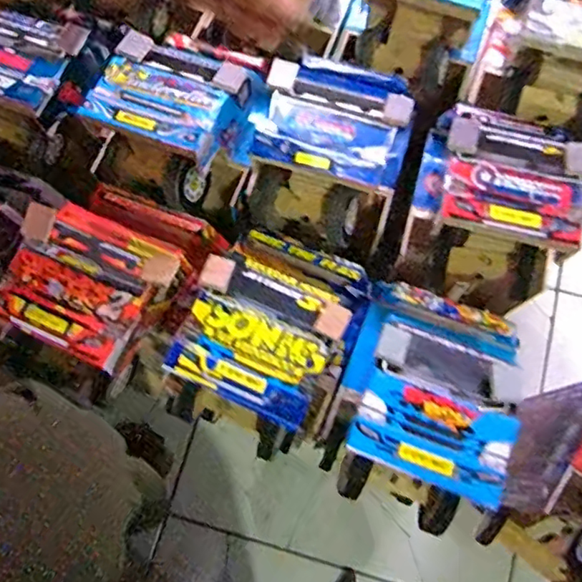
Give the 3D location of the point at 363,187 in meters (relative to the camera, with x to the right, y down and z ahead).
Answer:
(0.053, -0.077, 0.417)

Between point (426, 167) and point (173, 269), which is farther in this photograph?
point (426, 167)

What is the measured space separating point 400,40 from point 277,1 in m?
0.213

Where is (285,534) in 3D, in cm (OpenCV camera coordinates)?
(-0.7, 28.1, 65.0)

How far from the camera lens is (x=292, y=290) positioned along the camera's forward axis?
416 millimetres

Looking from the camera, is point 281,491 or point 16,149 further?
point 281,491

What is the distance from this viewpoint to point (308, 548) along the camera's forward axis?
25.43 inches

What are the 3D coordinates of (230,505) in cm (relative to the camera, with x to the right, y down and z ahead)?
(-7.1, 25.2, 66.4)

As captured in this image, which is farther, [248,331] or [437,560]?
[437,560]

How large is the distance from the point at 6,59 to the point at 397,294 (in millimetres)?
363

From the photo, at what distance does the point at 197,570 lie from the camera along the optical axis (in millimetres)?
642

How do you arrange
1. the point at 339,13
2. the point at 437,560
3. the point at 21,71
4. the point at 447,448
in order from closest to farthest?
the point at 447,448
the point at 21,71
the point at 339,13
the point at 437,560

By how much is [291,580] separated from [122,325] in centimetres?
40.9

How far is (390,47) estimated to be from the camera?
20.06 inches

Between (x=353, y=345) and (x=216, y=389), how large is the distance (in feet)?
0.459

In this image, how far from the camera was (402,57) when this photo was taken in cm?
50.8

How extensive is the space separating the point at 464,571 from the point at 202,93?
0.577 meters

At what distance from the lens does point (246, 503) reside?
66.4 centimetres

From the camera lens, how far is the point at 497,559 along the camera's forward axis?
0.640 metres

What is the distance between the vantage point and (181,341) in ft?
1.264

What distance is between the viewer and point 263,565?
0.641 m

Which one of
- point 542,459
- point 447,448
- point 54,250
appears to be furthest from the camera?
point 542,459

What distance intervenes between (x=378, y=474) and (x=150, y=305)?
15.11 inches
